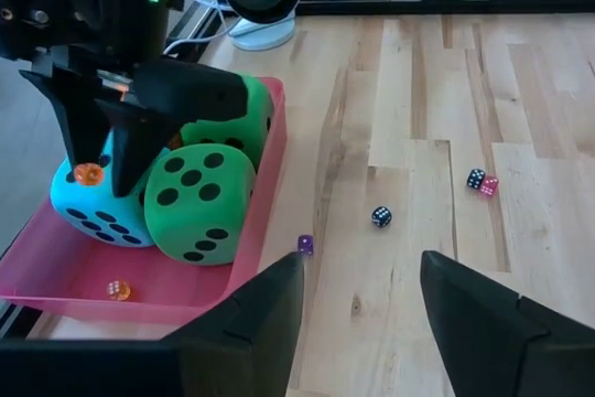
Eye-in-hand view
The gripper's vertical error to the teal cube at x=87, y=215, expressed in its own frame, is 5.5 cm down.
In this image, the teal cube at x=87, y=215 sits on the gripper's left.
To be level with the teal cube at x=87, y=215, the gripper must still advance 17.4 cm.
